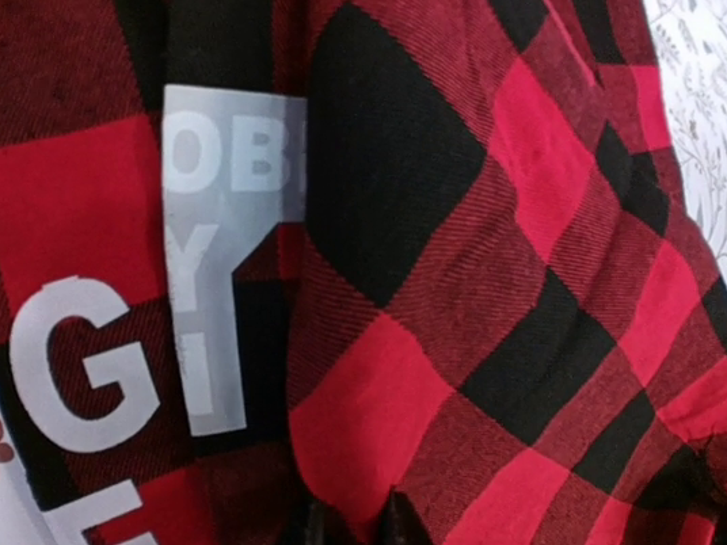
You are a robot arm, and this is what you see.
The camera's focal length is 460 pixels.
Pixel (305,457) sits 8.7 centimeters from the camera.
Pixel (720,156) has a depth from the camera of 24.6 centimeters.
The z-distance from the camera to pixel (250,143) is 8.8 centimeters.
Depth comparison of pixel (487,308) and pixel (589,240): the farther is pixel (589,240).
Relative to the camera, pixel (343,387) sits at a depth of 8.5 centimeters.
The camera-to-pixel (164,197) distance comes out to 8.2 centimeters.
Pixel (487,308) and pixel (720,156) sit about 27.5 centimeters from each other.
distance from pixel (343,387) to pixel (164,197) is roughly 5.0 centimeters
